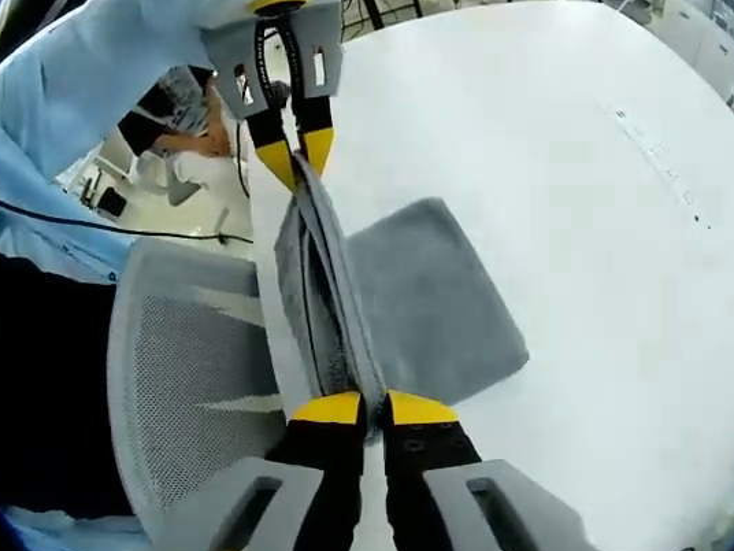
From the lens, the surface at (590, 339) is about 213 mm away.
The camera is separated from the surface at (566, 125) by 285 mm.
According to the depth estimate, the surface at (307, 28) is 119 mm from the camera.
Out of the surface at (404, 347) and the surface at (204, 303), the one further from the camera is the surface at (204, 303).
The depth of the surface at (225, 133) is 845 mm.
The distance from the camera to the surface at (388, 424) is 95 mm.
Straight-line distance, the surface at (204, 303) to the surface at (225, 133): 819 mm.
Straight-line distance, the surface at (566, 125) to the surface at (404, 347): 359 mm.
